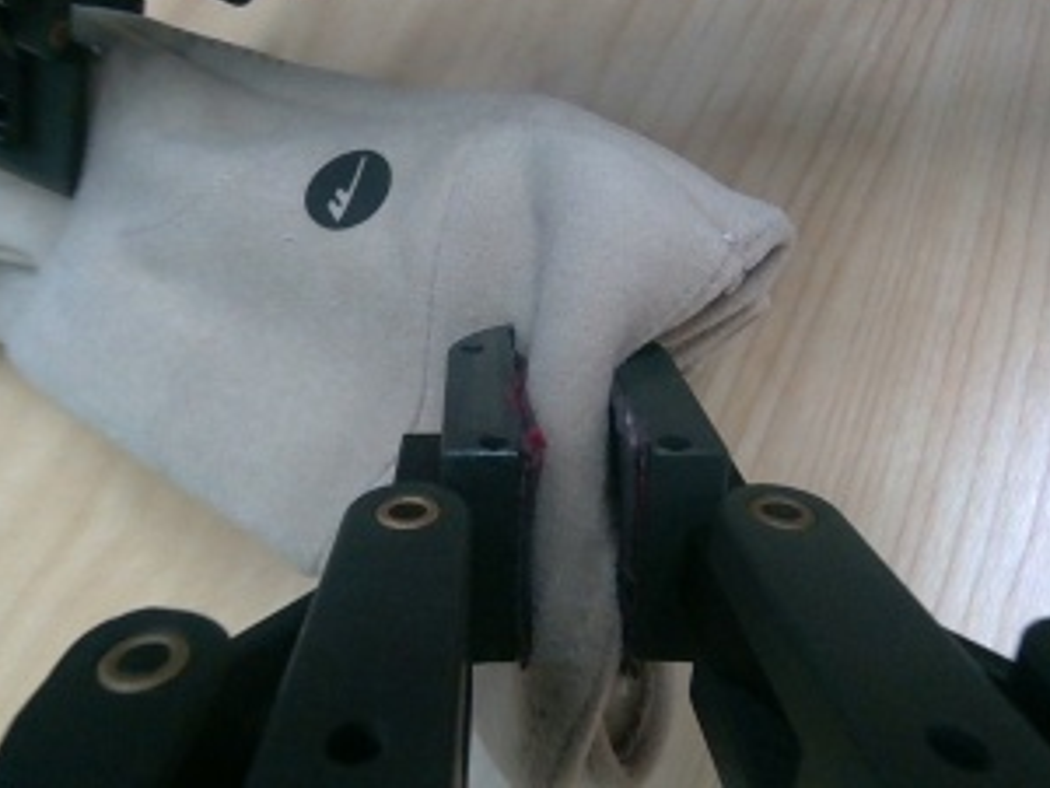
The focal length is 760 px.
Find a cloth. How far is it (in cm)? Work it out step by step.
Location: (316, 218)
Edges: (223, 514), (545, 99)
Span in the image = sqrt((545 - 223)^2 + (514 - 99)^2) = 525 px
True span: about 10.2 cm
Distance = focal length * true span / span in the image = 760 * 10.2 / 525 = 14.8 cm
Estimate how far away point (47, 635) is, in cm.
17.8
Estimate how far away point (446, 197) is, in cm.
13.3
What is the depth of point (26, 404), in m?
0.212
